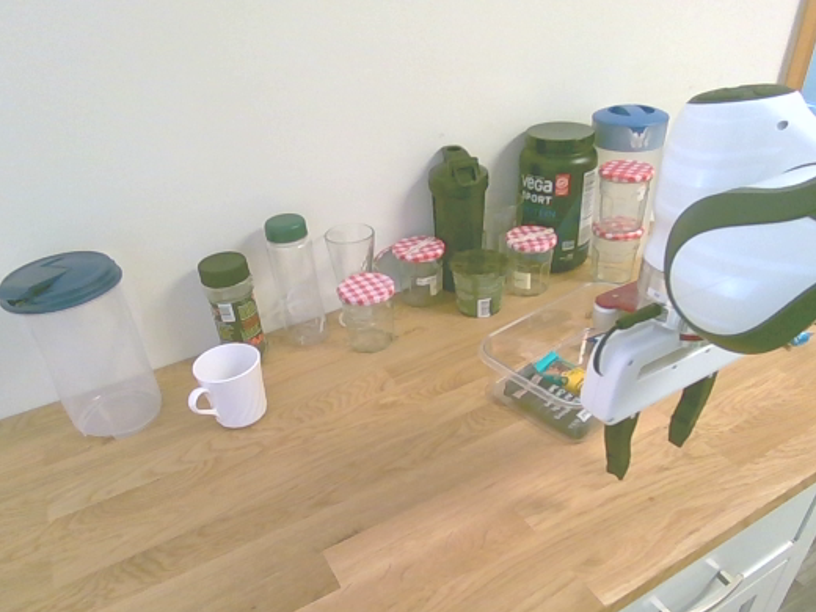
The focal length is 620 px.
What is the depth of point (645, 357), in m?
0.503
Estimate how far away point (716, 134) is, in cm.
42.1
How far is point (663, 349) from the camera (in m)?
0.511
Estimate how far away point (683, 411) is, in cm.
62.6
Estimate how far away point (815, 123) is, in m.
0.403
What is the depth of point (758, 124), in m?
0.409
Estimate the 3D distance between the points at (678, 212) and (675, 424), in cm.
26.1
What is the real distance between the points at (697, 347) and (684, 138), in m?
0.188
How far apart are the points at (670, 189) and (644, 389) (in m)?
0.166
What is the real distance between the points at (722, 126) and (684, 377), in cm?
22.1
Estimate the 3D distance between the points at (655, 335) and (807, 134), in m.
0.171
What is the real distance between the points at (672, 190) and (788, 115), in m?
0.083
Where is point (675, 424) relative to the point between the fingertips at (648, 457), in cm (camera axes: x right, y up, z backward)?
3.1, 3.3, -0.7
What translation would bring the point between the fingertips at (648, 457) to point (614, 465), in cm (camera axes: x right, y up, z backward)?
-4.4, -0.4, 2.6
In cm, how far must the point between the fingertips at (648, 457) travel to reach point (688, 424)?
5.1
